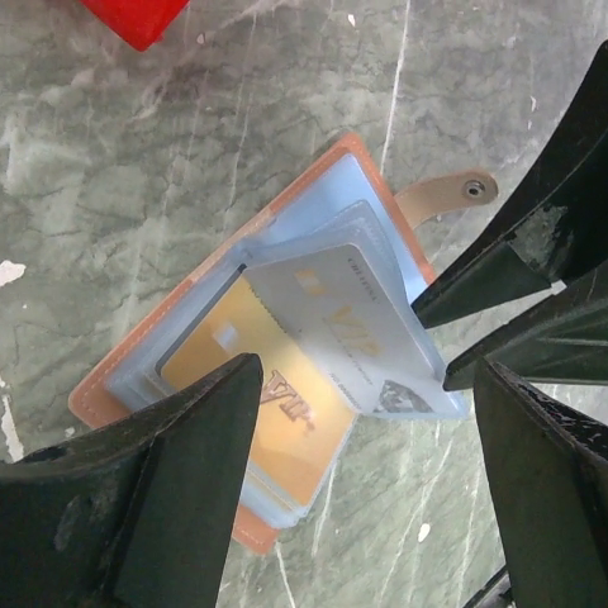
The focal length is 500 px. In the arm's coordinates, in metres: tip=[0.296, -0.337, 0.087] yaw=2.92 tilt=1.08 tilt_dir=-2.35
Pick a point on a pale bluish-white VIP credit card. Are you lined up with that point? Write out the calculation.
Pale bluish-white VIP credit card: at (362, 335)
Going straight down, the gripper lands at: (268, 353)
Offset right in the picture ~ 0.019 m
Offset up in the picture ~ 0.008 m
Picture right, in the arm's axes = (cos(yaw), sin(yaw)) = (cos(2.92), sin(2.92)) = (-0.976, 0.220)
Picture up, in the arm's axes = (-sin(yaw), cos(yaw)) = (-0.220, -0.976)
Move = offset right * picture right + offset up * picture up = 0.019 * (-0.976, 0.220) + 0.008 * (-0.220, -0.976) = (-0.020, -0.004) m
Goal = tip + move = (0.296, -0.337) + (-0.020, -0.004) = (0.276, -0.341) m
Distance to move = sqrt((-0.020)**2 + (-0.004)**2) = 0.02040 m
Lined up (within 0.02 m)? 0.02040 >= 0.02, so no
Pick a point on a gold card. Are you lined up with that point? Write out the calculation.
Gold card: at (305, 421)
Going straight down, the gripper lands at: (268, 353)
Offset right in the picture ~ 0.017 m
Offset up in the picture ~ -0.029 m
Picture right, in the arm's axes = (cos(yaw), sin(yaw)) = (cos(2.92), sin(2.92)) = (-0.976, 0.220)
Picture up, in the arm's axes = (-sin(yaw), cos(yaw)) = (-0.220, -0.976)
Move = offset right * picture right + offset up * picture up = 0.017 * (-0.976, 0.220) + (-0.029) * (-0.220, -0.976) = (-0.010, 0.032) m
Goal = tip + move = (0.296, -0.337) + (-0.010, 0.032) = (0.286, -0.305) m
Distance to move = sqrt((-0.010)**2 + 0.032**2) = 0.034 m
Lined up (within 0.02 m)? 0.034 >= 0.02, so no
